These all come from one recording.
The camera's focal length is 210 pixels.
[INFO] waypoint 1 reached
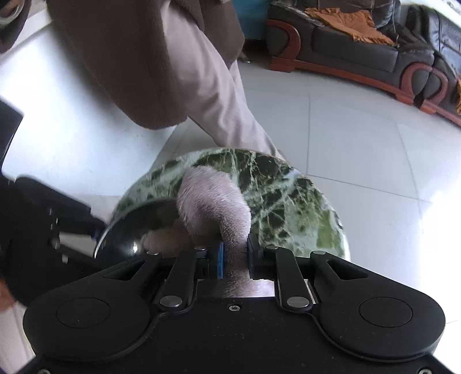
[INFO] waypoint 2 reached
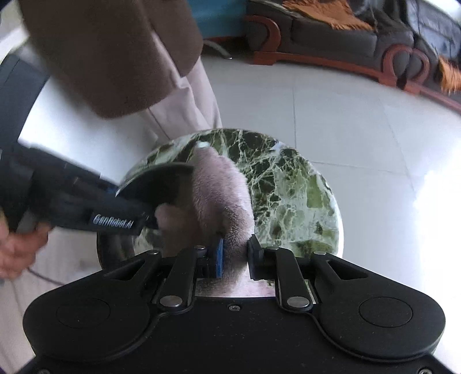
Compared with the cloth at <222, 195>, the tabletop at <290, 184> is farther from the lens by 11 centimeters.
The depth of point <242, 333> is 5 centimeters.
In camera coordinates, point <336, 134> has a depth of 93 centimeters.
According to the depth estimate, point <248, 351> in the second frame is 4 centimeters from the camera.
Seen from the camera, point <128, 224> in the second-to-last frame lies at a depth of 16 centimeters.
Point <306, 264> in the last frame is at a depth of 9 centimeters.
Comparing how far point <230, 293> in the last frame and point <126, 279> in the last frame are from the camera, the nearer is point <126, 279> in the last frame.
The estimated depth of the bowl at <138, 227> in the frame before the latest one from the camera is 17 centimeters.
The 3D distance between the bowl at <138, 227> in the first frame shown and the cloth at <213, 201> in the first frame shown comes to 8 centimeters.
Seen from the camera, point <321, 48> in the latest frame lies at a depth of 111 centimeters.
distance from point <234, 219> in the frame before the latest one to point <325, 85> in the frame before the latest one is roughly 140 centimeters
